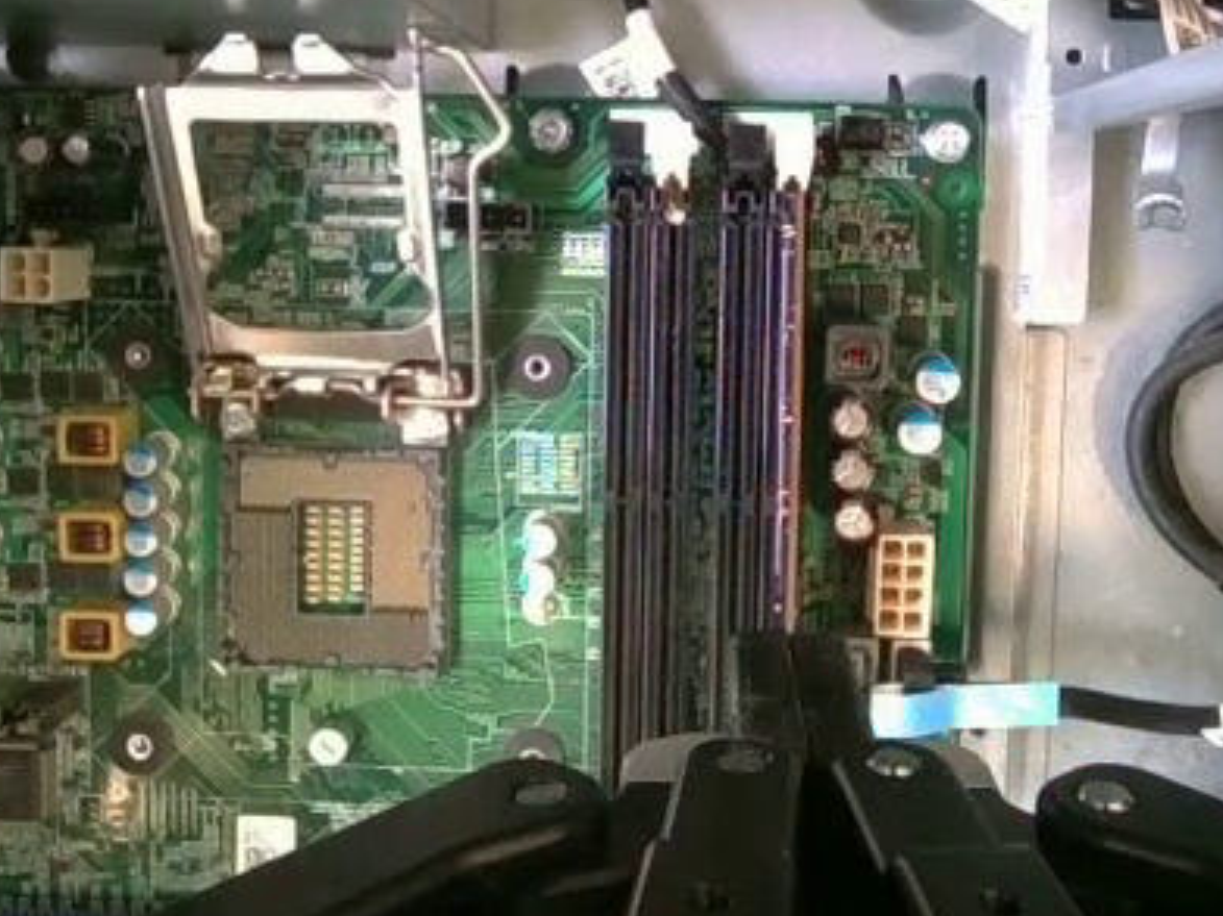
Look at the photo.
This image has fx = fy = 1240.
Is the open processor socket more than 10cm in width? Write 1 for yes and 0 for no. 0
Find the distance between the ram seen at x=786, y=401 and the open processor socket seen at x=333, y=561. Answer in centimeters. ~9.3cm
What is the distance between the camera and the ram, in centimeters? ~20.1cm
